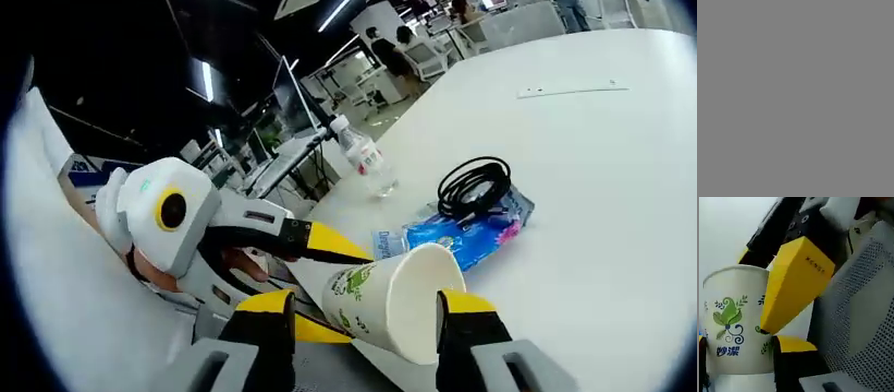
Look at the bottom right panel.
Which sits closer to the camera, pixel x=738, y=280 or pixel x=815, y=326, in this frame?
Between pixel x=738, y=280 and pixel x=815, y=326, the lens is nearest to pixel x=738, y=280.
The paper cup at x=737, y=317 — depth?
The camera sees the paper cup at x=737, y=317 at a depth of 104 mm.
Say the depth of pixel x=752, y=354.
Pixel x=752, y=354 is at a depth of 100 mm.
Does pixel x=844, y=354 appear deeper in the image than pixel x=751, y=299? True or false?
True.
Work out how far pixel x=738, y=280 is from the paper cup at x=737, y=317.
A string stretched from pixel x=738, y=280 to the paper cup at x=737, y=317 would measure 26 mm.
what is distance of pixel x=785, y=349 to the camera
From the lens, pixel x=785, y=349 is about 100 mm away.
